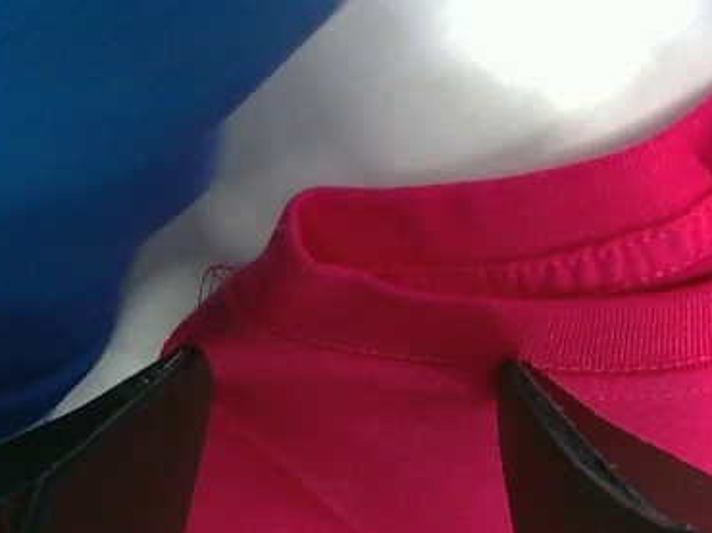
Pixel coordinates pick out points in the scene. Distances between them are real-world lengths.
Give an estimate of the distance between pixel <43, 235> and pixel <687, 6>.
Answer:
Roughly 110 millimeters.
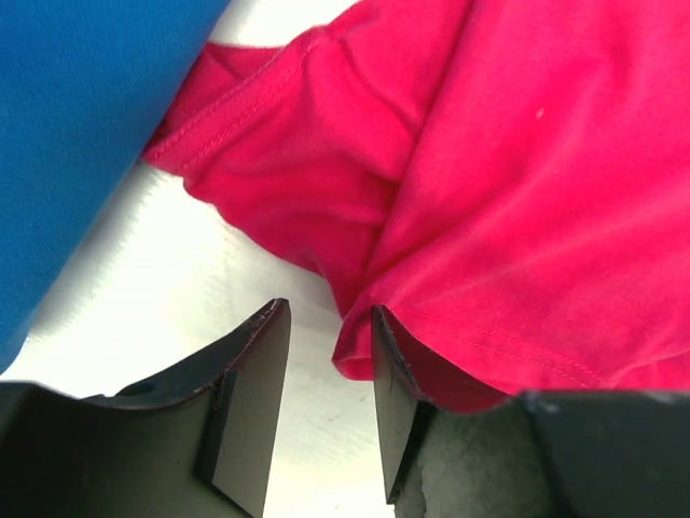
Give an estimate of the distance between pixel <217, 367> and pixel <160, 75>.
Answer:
Roughly 86 millimeters.
